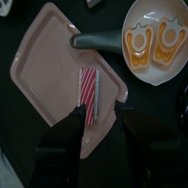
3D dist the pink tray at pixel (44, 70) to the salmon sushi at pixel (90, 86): 10.9 centimeters
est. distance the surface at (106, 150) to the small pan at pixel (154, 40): 18.3 centimeters
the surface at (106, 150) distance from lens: 24.7 centimeters
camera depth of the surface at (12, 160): 28.7 centimeters
